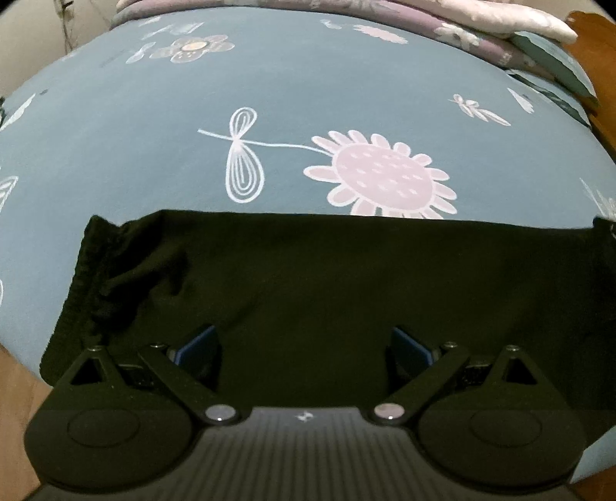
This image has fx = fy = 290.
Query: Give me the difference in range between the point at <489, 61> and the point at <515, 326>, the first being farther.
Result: Approximately 18.9in.
